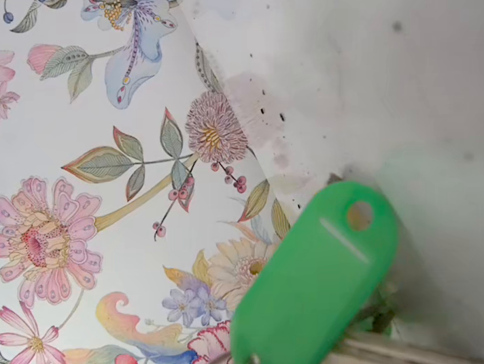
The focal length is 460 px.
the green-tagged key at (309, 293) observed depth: 0.098 metres
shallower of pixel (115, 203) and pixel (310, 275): Pixel (310, 275)
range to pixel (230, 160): 0.590 metres
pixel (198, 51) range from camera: 0.573 metres
